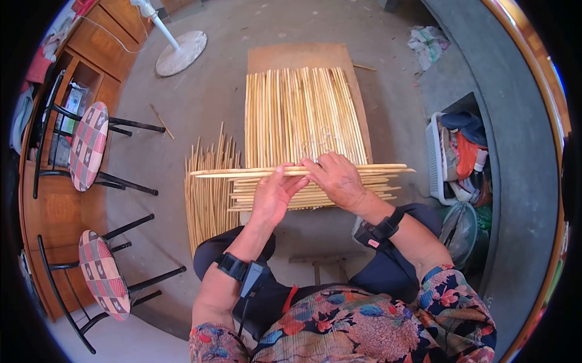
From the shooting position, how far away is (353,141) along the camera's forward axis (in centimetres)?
57.5

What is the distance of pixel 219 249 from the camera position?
0.325m

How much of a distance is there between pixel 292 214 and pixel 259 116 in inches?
16.34

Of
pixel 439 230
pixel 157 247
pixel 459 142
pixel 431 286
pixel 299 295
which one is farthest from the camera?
pixel 157 247

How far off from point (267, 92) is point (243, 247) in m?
0.504

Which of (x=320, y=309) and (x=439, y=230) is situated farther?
(x=439, y=230)

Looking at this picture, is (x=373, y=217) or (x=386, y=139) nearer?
(x=373, y=217)

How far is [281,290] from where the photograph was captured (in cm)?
38.8

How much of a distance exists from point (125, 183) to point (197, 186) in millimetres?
392

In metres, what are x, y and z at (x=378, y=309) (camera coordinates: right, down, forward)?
(0.133, 0.200, 0.212)

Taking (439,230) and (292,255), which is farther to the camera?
(292,255)

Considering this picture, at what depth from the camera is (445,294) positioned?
0.155 m

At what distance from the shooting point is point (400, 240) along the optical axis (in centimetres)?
29.9

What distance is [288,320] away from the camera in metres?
0.247

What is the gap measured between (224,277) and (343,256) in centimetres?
55.8

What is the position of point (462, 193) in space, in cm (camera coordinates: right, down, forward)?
(74.6, 5.8, 55.3)

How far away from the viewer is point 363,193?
1.104 ft

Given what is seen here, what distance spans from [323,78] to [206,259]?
64.8 centimetres

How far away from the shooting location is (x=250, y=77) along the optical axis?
0.593 metres

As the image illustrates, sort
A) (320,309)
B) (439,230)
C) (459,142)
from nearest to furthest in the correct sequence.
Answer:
(320,309) < (439,230) < (459,142)

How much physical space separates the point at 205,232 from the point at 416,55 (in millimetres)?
1576

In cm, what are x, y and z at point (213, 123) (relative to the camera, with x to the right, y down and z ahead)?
(-36.3, -26.4, 79.1)

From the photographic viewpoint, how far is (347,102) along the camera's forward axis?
58.6cm
